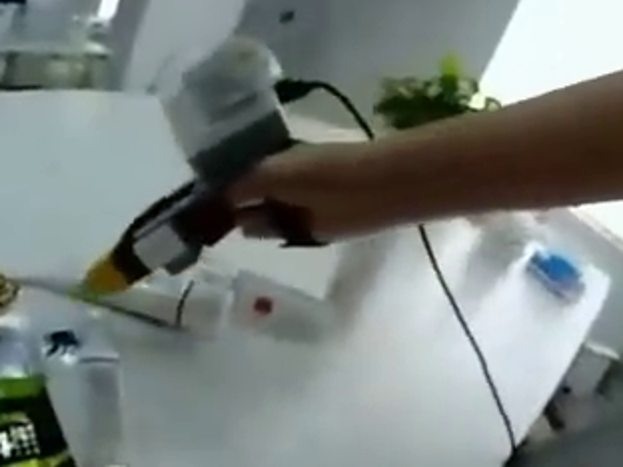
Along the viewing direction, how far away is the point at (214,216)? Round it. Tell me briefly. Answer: The camera sees the point at (214,216) at a depth of 26 cm.
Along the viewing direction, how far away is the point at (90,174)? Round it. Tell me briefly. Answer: The camera sees the point at (90,174) at a depth of 52 cm.
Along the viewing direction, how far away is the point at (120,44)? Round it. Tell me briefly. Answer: The camera sees the point at (120,44) at a depth of 246 cm.
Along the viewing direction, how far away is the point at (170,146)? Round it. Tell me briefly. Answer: The camera sees the point at (170,146) at a depth of 73 cm.
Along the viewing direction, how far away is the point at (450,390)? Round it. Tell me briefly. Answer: The camera sees the point at (450,390) at a depth of 38 cm.
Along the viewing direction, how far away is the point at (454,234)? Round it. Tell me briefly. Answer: The camera sees the point at (454,234) at a depth of 90 cm.
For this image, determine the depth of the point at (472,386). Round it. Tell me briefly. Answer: The range from the camera to the point at (472,386) is 40 cm.
